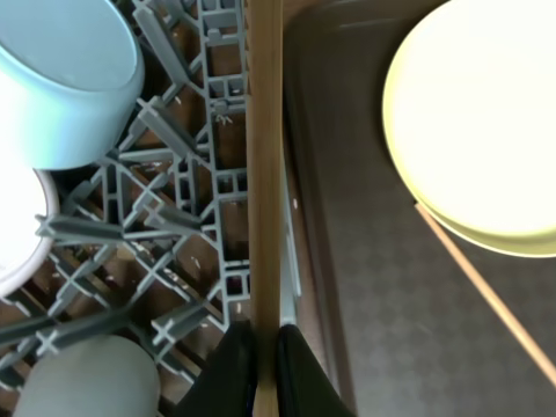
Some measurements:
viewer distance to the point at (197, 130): 26.3 cm.
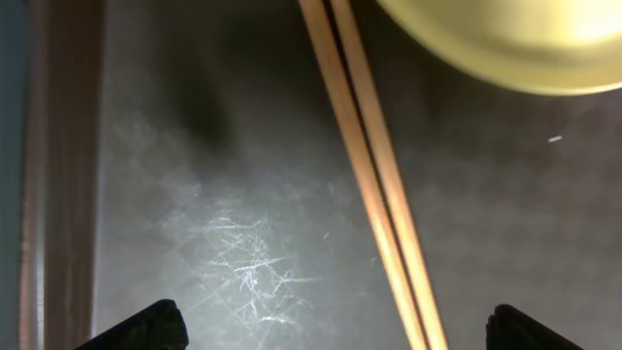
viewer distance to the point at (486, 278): 16.4 cm.
